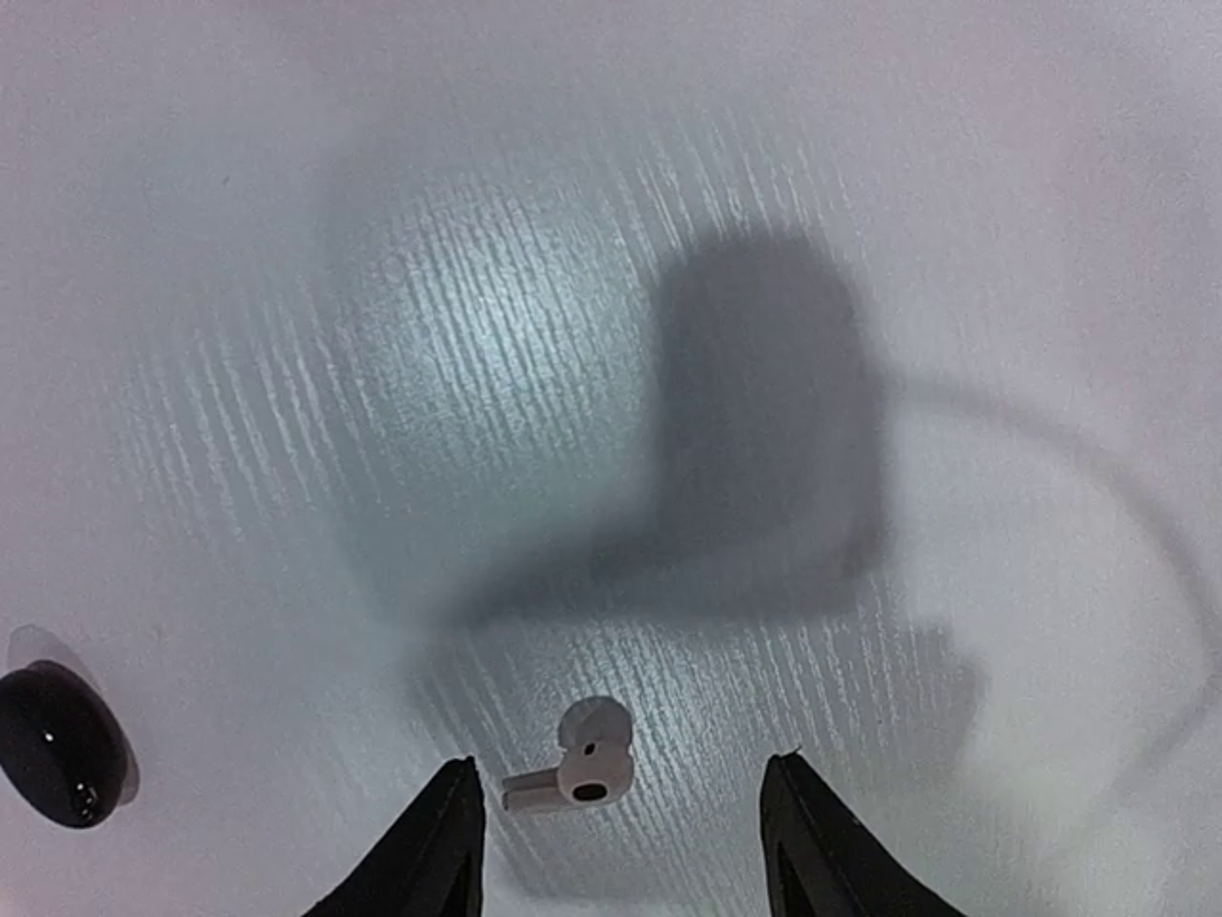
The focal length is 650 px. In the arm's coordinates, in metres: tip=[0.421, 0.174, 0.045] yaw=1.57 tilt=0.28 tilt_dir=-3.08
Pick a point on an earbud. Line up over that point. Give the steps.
Earbud: pixel (596, 768)
Where the gripper would land: (623, 684)
Gap right in the image ≈ -0.005 m
Gap up in the image ≈ -0.013 m
Image right, in the arm's axes = (cos(yaw), sin(yaw)) = (cos(1.57), sin(1.57)) = (0.001, 1.000)
Image up, in the arm's axes = (-sin(yaw), cos(yaw)) = (-1.000, 0.001)
Move = gap right × image right + gap up × image up = -0.005 × (0.001, 1.000) + (-0.013) × (-1.000, 0.001) = (0.013, -0.005) m
New position = tip + move = (0.421, 0.174) + (0.013, -0.005) = (0.434, 0.169) m
Length of the move = √(0.013² + (-0.005)²) = 0.014 m
Lined up before moving (within 0.02 m)? 0.014 < 0.02, so yes
